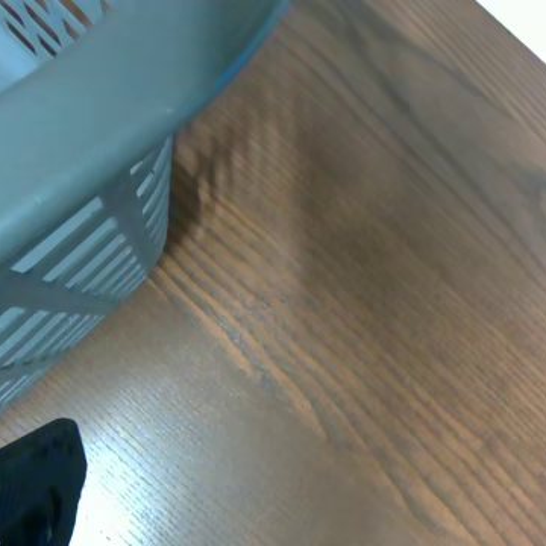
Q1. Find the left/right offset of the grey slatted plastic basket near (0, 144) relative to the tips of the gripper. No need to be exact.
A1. left by 0.05 m

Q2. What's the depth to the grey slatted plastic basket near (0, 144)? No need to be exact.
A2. 0.08 m

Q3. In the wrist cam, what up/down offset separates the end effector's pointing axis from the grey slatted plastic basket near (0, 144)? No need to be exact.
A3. up by 0.06 m

